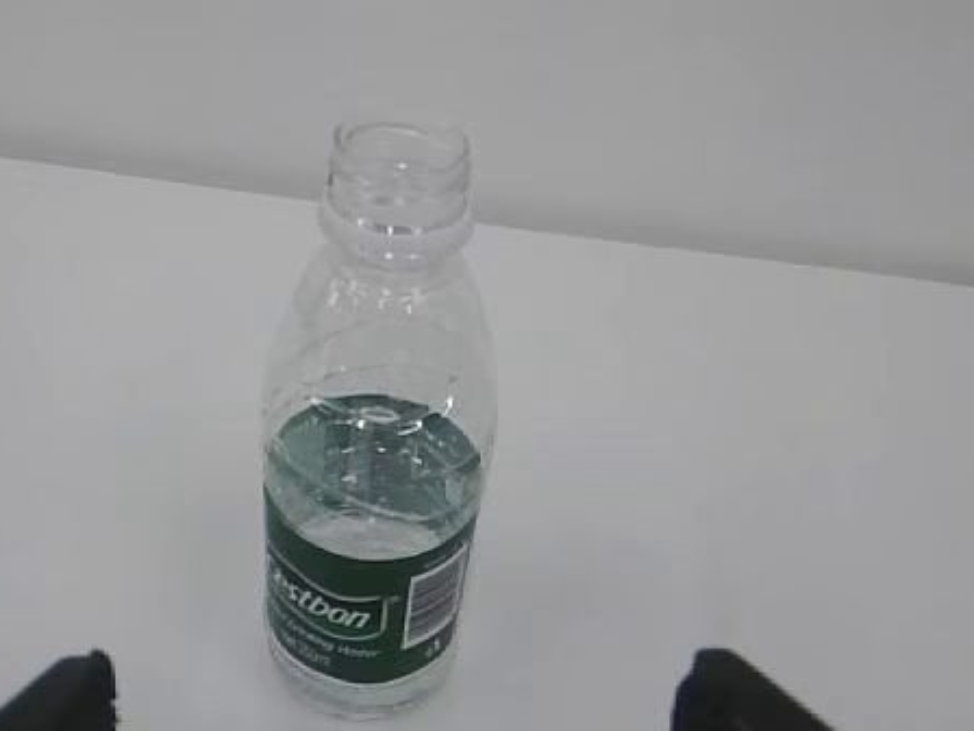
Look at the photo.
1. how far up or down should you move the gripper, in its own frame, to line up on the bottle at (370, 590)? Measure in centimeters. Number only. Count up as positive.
-6.7
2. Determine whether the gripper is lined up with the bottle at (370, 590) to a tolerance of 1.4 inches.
No
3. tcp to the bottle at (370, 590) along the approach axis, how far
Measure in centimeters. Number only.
13.2
